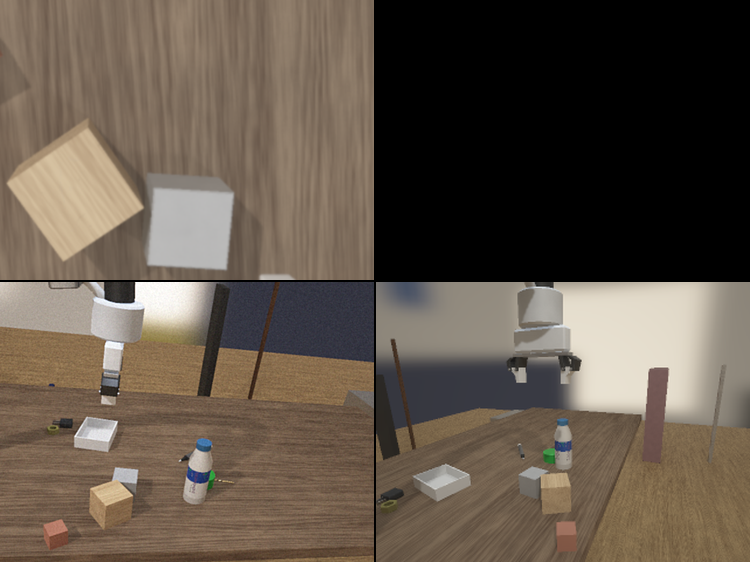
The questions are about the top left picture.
How much distance separates the camera from the block at (x=75, y=190) (cm)?
Answer:
It's about 34.8 cm away.
The cube at (x=187, y=221) is how far from the camera (cm)?
Answer:
37.0 cm from the camera.
From this vantage point, how far off is the surface at (x=35, y=78) (cm)?
Answer:
I'd say 39.1 cm.
Determine the distance from the surface at (x=322, y=145) to the cube at (x=187, y=221). Report lengths in cm.
Answer:
Around 11.4 cm, point to point.
Distance of the surface at (x=205, y=114) relative to the block at (x=75, y=190) (cm)?
Answer:
Around 10.8 cm, point to point.
How much distance separates the camera from the surface at (x=277, y=236) (cm)?
Answer:
Looks like 43.0 cm.
In the actual world, the surface at (x=104, y=240) is how far from the surface at (x=35, y=78) (cm)?
Answer:
About 11.8 cm.
